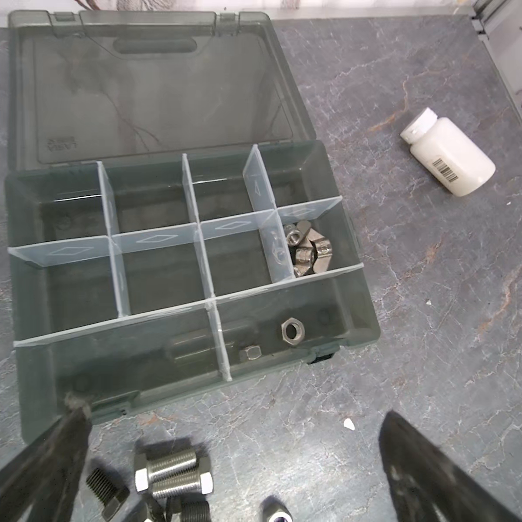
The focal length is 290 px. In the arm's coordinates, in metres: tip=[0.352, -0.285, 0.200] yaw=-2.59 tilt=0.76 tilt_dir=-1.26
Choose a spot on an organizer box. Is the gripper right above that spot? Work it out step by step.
Organizer box: pixel (365, 302)
Where the gripper would land: (186, 371)
Offset right in the image ≈ 0.164 m
Offset up in the image ≈ 0.058 m
Image right, in the arm's axes = (cos(yaw), sin(yaw)) = (cos(-2.59), sin(-2.59)) = (-0.852, -0.524)
Image up, in the arm's axes = (-sin(yaw), cos(yaw)) = (0.524, -0.852)
Move = offset right × image right + offset up × image up = 0.164 × (-0.852, -0.524) + 0.058 × (0.524, -0.852) = (-0.109, -0.135) m
Target = tip + move = (0.352, -0.285) + (-0.109, -0.135) = (0.243, -0.420) m
Distance to move = √((-0.109)² + (-0.135)²) = 0.174 m
Lined up (within 0.02 m)? 0.174 ≥ 0.02, so no
